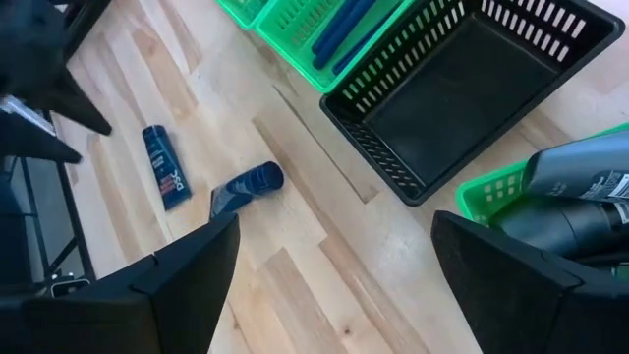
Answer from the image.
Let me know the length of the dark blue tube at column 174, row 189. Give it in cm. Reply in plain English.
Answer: It's about 10.1 cm long.
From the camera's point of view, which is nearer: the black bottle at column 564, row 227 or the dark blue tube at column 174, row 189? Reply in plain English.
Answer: It's the black bottle.
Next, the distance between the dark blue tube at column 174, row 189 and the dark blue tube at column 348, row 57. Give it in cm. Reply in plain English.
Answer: Around 25.0 cm.
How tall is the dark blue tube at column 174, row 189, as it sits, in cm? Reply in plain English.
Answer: It stands 2.6 cm high.
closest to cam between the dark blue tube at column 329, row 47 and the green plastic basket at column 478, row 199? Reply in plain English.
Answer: The green plastic basket is closest.
